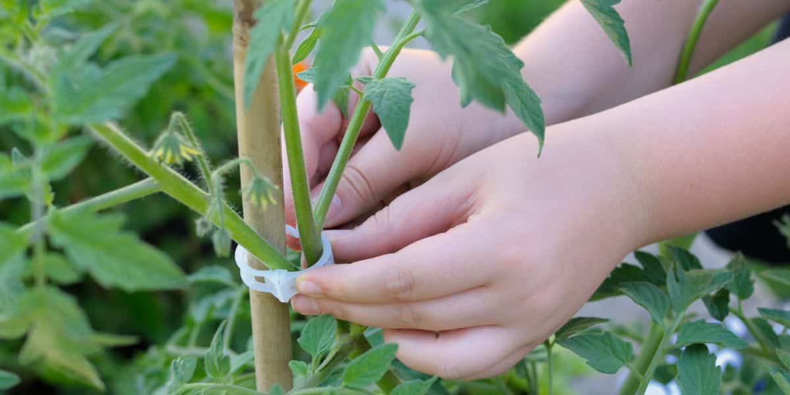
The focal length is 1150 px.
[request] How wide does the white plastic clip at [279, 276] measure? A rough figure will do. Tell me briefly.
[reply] Something like 3 centimeters.
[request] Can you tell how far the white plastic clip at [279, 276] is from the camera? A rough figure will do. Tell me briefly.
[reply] 52 centimeters or so.
